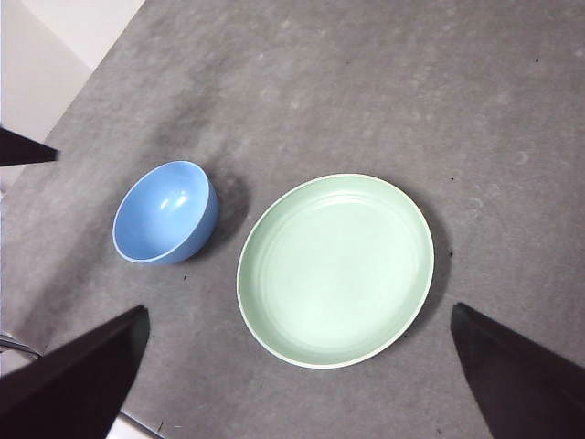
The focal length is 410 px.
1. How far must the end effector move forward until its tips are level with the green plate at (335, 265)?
26.3cm.
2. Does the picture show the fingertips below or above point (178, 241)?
Below.
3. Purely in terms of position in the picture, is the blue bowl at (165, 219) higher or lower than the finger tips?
Higher.
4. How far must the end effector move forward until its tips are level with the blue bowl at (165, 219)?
39.2cm.
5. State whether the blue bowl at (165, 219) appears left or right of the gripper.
Left.
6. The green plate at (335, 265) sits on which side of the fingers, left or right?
Right.
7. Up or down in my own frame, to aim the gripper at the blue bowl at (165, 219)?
Down.
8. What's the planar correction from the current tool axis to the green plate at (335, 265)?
3.6cm right, 12.1cm down.
